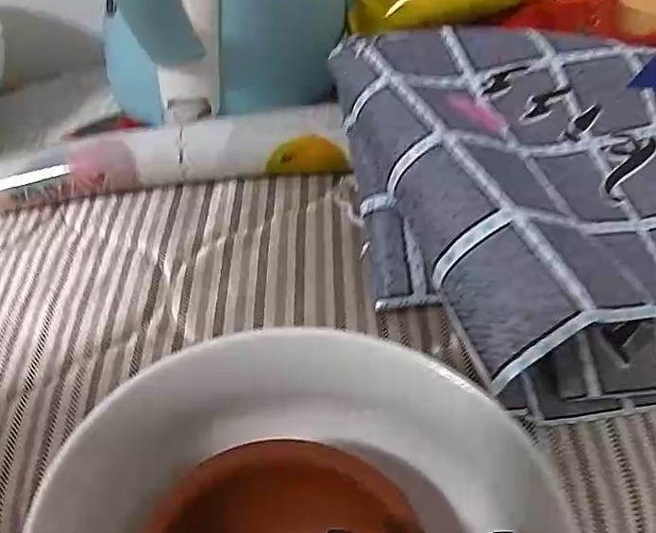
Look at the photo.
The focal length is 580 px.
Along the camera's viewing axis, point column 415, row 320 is twenty-two centimetres out.
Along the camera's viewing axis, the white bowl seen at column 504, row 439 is twelve centimetres out.
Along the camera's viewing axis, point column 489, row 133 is twenty-two centimetres out.
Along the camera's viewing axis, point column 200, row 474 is thirteen centimetres out.
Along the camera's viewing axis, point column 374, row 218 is twenty-three centimetres out.
